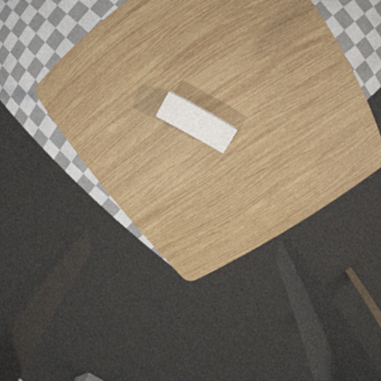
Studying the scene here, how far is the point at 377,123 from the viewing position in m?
0.995

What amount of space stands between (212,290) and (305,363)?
1.361 m

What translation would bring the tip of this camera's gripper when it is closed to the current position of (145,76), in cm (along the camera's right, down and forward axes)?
(-6.0, -18.4, 22.3)

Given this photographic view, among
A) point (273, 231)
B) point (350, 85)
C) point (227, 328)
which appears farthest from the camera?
point (227, 328)

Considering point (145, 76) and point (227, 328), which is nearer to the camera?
point (145, 76)

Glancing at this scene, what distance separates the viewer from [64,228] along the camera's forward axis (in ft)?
4.330

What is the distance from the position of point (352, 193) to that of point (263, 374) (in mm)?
1804

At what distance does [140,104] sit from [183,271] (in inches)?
11.69

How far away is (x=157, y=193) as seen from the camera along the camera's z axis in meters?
0.391

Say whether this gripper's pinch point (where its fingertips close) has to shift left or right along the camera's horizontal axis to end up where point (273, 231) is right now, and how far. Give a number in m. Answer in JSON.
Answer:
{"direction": "right", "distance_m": 0.143}

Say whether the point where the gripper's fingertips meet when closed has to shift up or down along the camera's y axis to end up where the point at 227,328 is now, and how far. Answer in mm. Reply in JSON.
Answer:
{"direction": "down", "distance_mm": 925}

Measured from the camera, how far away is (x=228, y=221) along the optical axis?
401 millimetres

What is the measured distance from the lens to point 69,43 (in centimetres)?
31.1

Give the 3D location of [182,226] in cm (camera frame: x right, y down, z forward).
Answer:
(-1.4, 5.9, 41.0)

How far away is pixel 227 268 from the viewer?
1.346 m

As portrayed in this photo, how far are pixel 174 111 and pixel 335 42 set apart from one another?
0.264 m

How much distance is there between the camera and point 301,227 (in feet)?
4.025

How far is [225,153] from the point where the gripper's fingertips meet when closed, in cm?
27.4

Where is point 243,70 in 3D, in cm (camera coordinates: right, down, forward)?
(7.2, -16.5, 31.6)

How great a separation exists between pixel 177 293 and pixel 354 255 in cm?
111.7

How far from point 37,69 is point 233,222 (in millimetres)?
414

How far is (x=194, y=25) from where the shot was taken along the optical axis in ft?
0.973

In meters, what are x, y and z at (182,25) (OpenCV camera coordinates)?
(-0.014, -0.228, 0.297)

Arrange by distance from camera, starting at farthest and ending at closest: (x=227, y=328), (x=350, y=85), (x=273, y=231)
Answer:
(x=227, y=328), (x=273, y=231), (x=350, y=85)

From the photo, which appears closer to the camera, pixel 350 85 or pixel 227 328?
pixel 350 85

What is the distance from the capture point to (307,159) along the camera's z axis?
0.355 m
